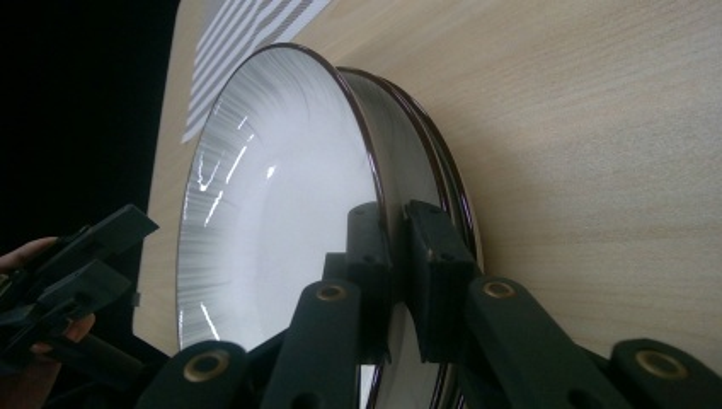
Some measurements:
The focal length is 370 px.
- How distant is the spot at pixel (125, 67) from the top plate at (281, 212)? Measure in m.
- 1.464 m.
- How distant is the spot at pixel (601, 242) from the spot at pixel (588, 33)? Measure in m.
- 0.067 m.
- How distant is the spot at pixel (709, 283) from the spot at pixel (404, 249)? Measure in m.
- 0.075 m.
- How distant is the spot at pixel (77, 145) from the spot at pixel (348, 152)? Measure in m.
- 1.436 m.
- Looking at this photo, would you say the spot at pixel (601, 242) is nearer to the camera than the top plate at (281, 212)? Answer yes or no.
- Yes.
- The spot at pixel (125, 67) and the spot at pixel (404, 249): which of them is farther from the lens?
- The spot at pixel (125, 67).
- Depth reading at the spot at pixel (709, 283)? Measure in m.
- 0.090 m.
